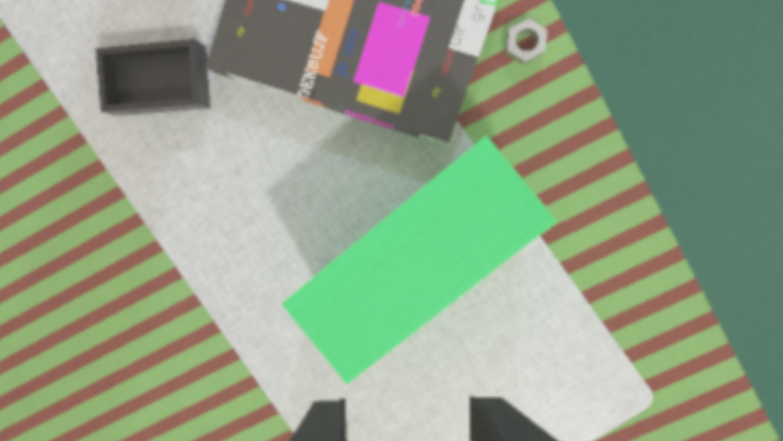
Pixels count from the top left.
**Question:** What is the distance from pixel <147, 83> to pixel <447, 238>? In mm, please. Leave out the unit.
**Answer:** 276

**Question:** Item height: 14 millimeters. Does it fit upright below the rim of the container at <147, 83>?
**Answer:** yes

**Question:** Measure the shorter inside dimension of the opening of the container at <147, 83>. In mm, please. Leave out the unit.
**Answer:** 38

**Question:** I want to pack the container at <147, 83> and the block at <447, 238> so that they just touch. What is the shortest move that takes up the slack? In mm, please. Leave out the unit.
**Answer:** 152

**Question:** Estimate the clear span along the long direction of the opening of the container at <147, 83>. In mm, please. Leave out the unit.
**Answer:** 68

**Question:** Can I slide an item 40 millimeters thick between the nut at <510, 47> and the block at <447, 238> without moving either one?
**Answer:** yes

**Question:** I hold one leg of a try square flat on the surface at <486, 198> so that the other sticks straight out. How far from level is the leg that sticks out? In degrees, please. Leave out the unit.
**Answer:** 90

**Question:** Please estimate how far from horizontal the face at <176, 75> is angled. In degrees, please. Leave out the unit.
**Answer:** 0

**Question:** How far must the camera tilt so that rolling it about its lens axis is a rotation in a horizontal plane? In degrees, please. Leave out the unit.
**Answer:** 4

